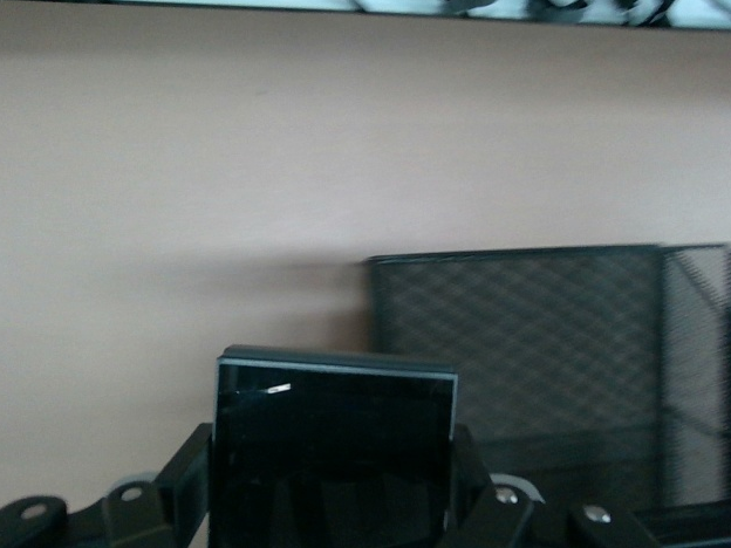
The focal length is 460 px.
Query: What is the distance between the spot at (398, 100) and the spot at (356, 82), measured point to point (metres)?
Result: approx. 0.034 m
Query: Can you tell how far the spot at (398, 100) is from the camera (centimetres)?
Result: approx. 33.9 cm
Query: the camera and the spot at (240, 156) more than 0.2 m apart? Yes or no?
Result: yes
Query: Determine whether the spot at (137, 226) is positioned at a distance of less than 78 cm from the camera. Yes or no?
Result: yes
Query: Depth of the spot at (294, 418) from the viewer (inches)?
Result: approx. 5.2 in
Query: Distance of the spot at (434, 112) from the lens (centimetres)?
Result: approx. 34.2 cm
